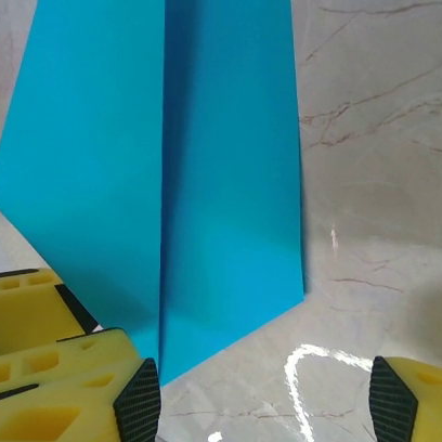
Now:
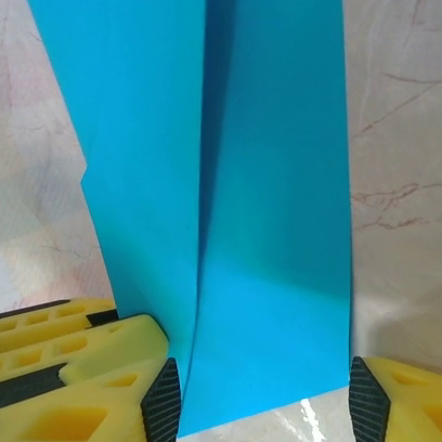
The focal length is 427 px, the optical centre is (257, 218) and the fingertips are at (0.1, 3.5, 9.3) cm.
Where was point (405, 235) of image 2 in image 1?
[342, 150]
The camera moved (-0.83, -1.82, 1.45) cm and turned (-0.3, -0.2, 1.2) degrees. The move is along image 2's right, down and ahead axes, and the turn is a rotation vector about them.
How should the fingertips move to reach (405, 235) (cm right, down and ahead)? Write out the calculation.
In image 1: (342, 150)
Lens distortion: small
Without the rotation = (342, 150) rotated by (0.3, 0.2, -1.2) degrees = (342, 146)
Disparity in y = 146 - 235 = -89 px
Pixels from centre = 146 - 218 = -72 px
Depth = (focal length · move down - pixels from centre · move ahead) / disparity = (427 · (-1.82) - (-72) · 1.45) / (-89) = (-777.14 - (-104.4)) / (-89) = -672.74 / (-89) = 7.6 cm
Right of the camera = (x - centre x) · depth / focal length = (405 - 257) · 7.6 / 427 = 2.6 cm
Down from the camera = (y - centre y) · depth / focal length = (235 - 218) · 7.6 / 427 = 0.3 cm
From the fingertips = (right, down, depth) - fingertips = (2.6, 0.3, 7.6) - (0.1, 3.5, 9.3) = (2.5, -3.2, -1.7) cm
Is that point where the fingertips would close? no
